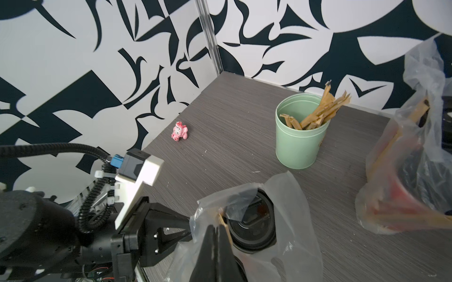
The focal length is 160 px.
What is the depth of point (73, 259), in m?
0.196
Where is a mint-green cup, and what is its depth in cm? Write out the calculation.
Position in the image: (297, 143)
Edges: (302, 93), (303, 168)
Size in the image = sqrt((303 - 302)**2 + (168 - 93)**2) = 75 px
True size ~ 17.5 cm
Distance = focal length * true size / size in the image = 160 * 17.5 / 75 = 37.3 cm
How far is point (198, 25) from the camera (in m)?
0.677
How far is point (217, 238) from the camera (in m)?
0.080
